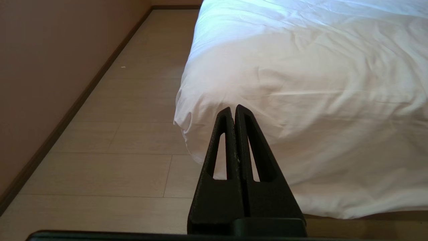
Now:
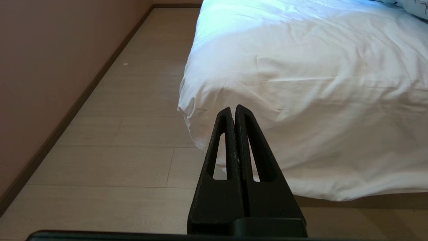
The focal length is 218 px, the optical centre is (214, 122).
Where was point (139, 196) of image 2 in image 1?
[135, 206]
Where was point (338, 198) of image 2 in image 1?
[344, 216]
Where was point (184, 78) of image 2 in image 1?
[180, 89]
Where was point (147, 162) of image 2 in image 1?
[144, 170]
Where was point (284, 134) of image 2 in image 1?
[287, 151]
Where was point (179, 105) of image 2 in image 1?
[175, 120]
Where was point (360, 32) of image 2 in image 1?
[369, 41]
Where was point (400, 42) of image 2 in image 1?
[412, 52]
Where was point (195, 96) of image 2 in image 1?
[192, 111]
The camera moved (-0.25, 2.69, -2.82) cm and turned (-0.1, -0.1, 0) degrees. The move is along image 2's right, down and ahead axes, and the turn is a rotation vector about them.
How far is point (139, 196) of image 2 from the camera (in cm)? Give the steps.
Same point in image 1: (135, 206)
Lens distortion: small
With the camera's turn undone = (135, 206) rotated by (0.1, 0.1, 0) degrees = (135, 206)
Shift in y = 206 - 196 = 10 px
Pixels from centre = 206 - 122 = 84 px
Depth = (focal length * move down - pixels from centre * move ahead) / shift = (218 * 2.69 - 84 * (-2.82)) / 10 = (586.42 - (-236.88)) / 10 = 823.3 / 10 = 82.3 cm
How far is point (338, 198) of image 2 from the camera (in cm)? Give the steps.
Same point in image 1: (344, 216)
Lens distortion: small
With the camera's turn undone = (344, 216) rotated by (0.1, 0.1, 0) degrees = (344, 216)
Shift in y = 216 - 198 = 18 px
Pixels from centre = 216 - 122 = 94 px
Depth = (focal length * move down - pixels from centre * move ahead) / shift = (218 * 2.69 - 94 * (-2.82)) / 18 = (586.42 - (-265.08)) / 18 = 851.5 / 18 = 47.3 cm
